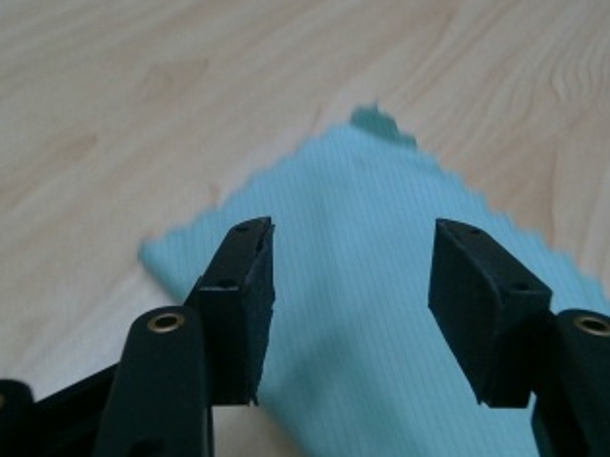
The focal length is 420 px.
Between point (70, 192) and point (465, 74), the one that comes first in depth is point (70, 192).
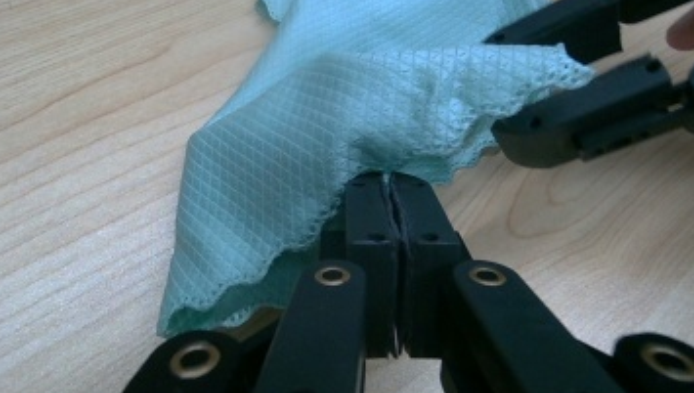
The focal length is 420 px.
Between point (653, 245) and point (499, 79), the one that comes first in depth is point (499, 79).
